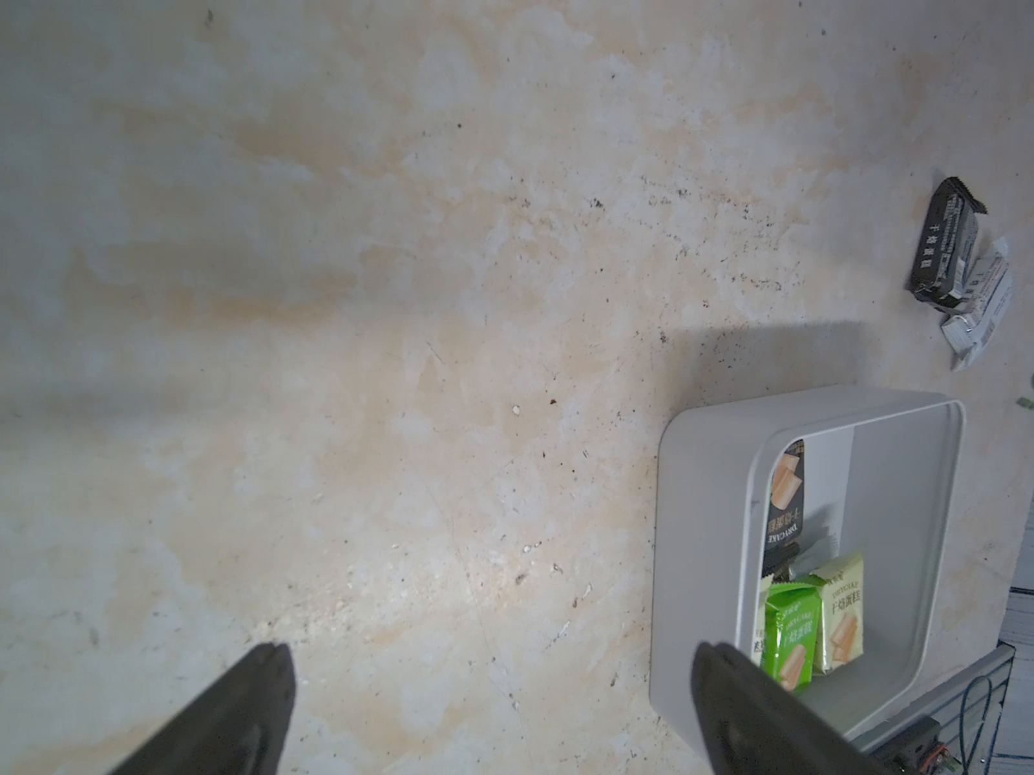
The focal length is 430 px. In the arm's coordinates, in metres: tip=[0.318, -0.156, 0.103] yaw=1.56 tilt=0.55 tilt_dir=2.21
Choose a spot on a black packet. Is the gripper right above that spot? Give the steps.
Black packet: pixel (950, 230)
Spot straight below the gripper: (374, 499)
Error right in the picture ~ 0.397 m
Error up in the picture ~ 0.125 m
Picture right, in the arm's axes = (cos(yaw), sin(yaw)) = (cos(1.56), sin(1.56)) = (0.011, 1.000)
Picture up, in the arm's axes = (-sin(yaw), cos(yaw)) = (-1.000, 0.011)
Move = error right * picture right + error up * picture up = 0.397 * (0.011, 1.000) + 0.125 * (-1.000, 0.011) = (-0.121, 0.398) m
Target = tip + move = (0.318, -0.156) + (-0.121, 0.398) = (0.197, 0.242) m
Length of the move = sqrt((-0.121)**2 + 0.398**2) = 0.416 m
Lined up (within 0.02 m)? 0.416 >= 0.02, so no
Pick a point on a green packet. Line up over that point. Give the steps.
Green packet: pixel (795, 604)
Spot straight below the gripper: (374, 499)
Error right in the picture ~ 0.232 m
Error up in the picture ~ -0.086 m
Picture right, in the arm's axes = (cos(yaw), sin(yaw)) = (cos(1.56), sin(1.56)) = (0.011, 1.000)
Picture up, in the arm's axes = (-sin(yaw), cos(yaw)) = (-1.000, 0.011)
Move = error right * picture right + error up * picture up = 0.232 * (0.011, 1.000) + (-0.086) * (-1.000, 0.011) = (0.089, 0.231) m
Target = tip + move = (0.318, -0.156) + (0.089, 0.231) = (0.407, 0.075) m
Length of the move = sqrt(0.089**2 + 0.231**2) = 0.248 m
Lined up before moving (within 0.02 m)? 0.248 >= 0.02, so no
